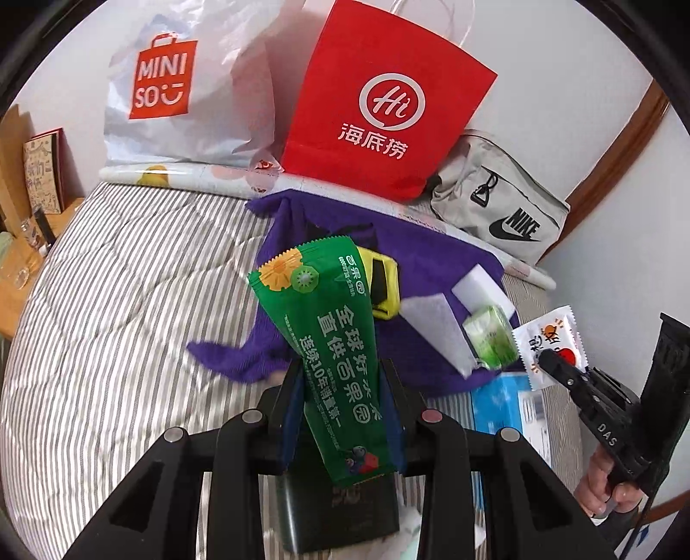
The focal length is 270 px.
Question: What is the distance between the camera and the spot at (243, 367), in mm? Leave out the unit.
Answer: 174

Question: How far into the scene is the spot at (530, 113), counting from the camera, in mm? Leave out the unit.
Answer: 327

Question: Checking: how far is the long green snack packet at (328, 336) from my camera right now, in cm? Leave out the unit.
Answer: 11.1

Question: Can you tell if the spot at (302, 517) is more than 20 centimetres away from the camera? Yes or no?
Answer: no

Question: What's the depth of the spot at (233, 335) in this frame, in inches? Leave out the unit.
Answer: 8.6

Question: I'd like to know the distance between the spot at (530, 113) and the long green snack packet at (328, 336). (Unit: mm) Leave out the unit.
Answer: 590

